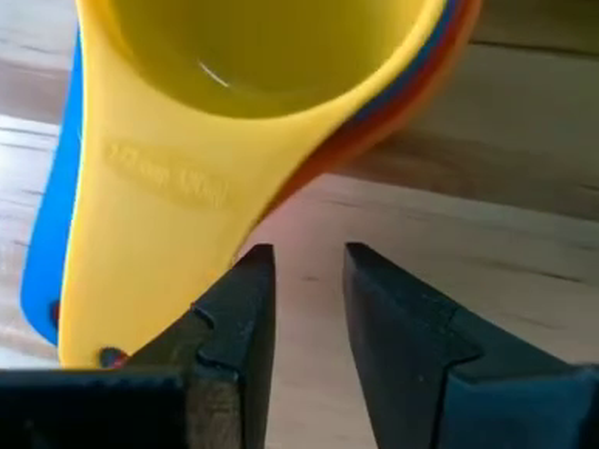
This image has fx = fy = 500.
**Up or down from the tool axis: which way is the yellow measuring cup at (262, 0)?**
up

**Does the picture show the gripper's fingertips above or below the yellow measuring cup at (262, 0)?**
below

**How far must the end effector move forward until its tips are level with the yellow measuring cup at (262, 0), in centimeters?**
approx. 3.6 centimeters

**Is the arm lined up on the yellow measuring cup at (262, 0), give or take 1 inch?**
no

